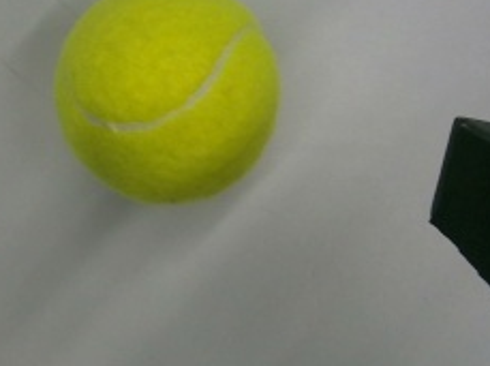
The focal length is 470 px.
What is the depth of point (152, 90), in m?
0.111
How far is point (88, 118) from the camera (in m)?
0.117
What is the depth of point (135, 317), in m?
0.187
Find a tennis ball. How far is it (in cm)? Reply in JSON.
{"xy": [165, 80], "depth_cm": 11.1}
